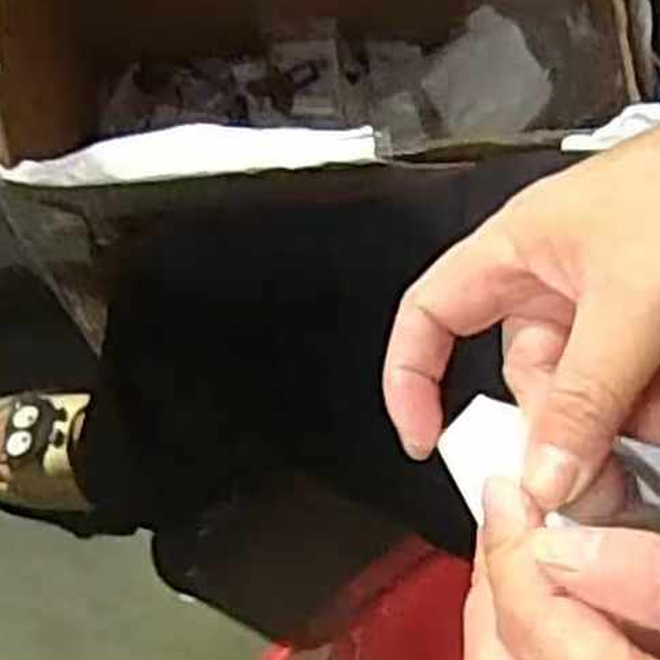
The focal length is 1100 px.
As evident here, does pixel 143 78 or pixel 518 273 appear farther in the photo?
pixel 143 78

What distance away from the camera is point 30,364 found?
40.48 inches

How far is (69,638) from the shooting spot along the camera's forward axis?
0.948 meters

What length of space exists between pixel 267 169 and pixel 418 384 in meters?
0.401

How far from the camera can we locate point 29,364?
1.028m

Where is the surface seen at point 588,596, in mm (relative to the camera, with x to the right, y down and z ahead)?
(57, 58, 237)

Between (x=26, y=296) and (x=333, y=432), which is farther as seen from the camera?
(x=26, y=296)

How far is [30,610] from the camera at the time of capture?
0.956m

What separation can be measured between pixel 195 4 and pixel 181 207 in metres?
0.307

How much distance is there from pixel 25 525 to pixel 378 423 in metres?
0.426

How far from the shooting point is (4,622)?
95.4cm

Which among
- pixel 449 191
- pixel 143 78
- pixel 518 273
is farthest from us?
pixel 143 78

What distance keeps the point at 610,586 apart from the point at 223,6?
781 millimetres

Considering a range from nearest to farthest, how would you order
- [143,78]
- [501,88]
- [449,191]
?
[449,191]
[501,88]
[143,78]

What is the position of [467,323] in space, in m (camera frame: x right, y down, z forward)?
(0.037, -0.002, 0.296)

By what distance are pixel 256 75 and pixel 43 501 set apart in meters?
0.411

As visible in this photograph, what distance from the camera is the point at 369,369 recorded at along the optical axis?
69.9 cm

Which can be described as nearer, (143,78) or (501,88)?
(501,88)

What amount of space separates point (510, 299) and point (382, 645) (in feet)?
0.910

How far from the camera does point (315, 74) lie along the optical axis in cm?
97.1

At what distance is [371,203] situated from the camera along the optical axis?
685 millimetres

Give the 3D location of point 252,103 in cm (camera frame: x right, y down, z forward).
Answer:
(-6.7, -19.7, 97.7)

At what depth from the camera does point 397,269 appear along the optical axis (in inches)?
27.21
